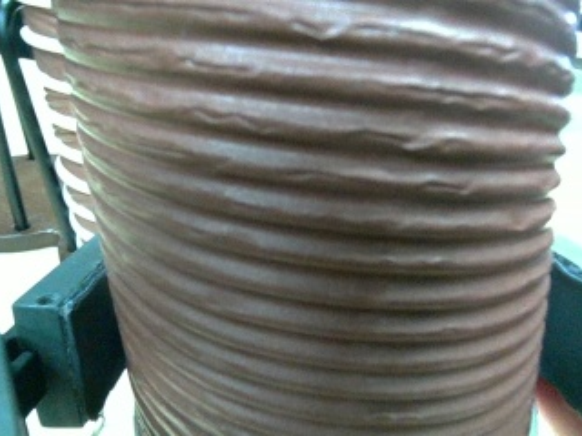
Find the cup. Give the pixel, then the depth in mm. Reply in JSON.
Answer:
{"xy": [322, 227], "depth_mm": 44}

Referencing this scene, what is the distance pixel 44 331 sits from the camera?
6.1cm

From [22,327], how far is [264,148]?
0.050m

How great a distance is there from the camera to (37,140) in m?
0.176

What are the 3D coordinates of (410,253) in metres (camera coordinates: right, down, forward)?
(0.014, 0.004, 0.046)

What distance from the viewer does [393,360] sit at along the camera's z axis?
50 mm

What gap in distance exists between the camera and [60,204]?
0.194 m

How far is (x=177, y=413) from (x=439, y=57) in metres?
0.059

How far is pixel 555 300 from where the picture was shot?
0.073 meters

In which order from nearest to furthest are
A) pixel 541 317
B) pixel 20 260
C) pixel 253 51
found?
1. pixel 253 51
2. pixel 541 317
3. pixel 20 260

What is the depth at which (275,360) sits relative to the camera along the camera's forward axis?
0.164 ft

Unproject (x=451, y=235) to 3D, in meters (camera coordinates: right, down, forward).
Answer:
(0.019, 0.002, 0.046)

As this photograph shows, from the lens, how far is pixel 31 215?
0.230 meters

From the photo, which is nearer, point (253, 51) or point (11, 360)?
point (253, 51)

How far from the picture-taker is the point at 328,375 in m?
0.050

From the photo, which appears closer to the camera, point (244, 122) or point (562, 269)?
point (244, 122)

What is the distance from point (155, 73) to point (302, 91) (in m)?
0.017

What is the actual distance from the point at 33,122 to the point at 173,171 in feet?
0.534
